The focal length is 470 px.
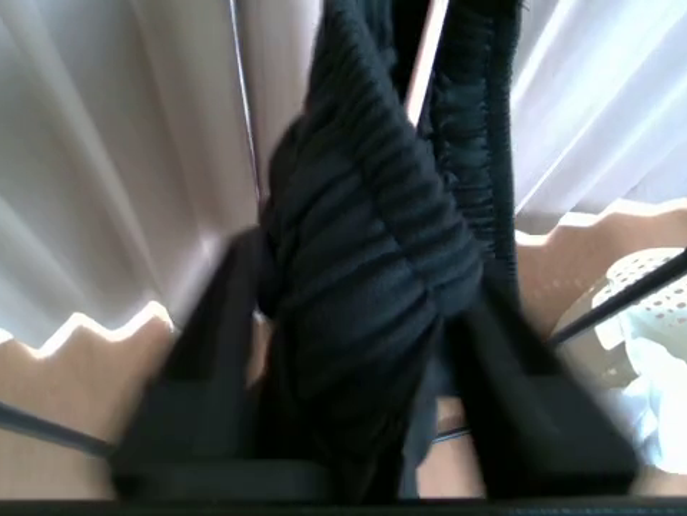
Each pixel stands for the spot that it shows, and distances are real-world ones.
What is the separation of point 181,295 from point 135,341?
19.7 cm

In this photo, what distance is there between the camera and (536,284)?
1389 mm

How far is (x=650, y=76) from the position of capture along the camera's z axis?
36.04 inches

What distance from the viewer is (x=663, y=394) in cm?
88.9

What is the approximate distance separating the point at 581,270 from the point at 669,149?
15.40 inches

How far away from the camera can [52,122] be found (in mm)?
620

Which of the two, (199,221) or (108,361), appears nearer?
(199,221)

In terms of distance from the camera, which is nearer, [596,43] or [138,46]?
[138,46]

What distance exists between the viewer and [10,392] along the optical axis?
108.7 cm

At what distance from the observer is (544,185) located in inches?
46.70

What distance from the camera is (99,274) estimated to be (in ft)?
3.217

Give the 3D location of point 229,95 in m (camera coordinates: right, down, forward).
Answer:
(-0.159, -0.226, 0.641)

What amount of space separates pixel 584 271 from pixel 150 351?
1.240 meters

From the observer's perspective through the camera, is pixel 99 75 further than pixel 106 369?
No

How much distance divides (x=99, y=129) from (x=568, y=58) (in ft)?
2.493

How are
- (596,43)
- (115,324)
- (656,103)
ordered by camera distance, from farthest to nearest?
(115,324) > (656,103) > (596,43)

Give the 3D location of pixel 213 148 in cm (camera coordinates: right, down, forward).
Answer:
(-20.5, -17.3, 72.6)

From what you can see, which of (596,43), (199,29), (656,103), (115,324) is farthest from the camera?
(115,324)

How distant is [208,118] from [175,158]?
0.348 feet

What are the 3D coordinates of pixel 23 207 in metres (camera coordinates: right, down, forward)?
(-0.538, -0.086, 0.745)

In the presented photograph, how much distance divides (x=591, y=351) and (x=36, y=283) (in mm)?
1187

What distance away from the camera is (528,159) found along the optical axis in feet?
3.465

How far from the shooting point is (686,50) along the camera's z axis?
872 mm
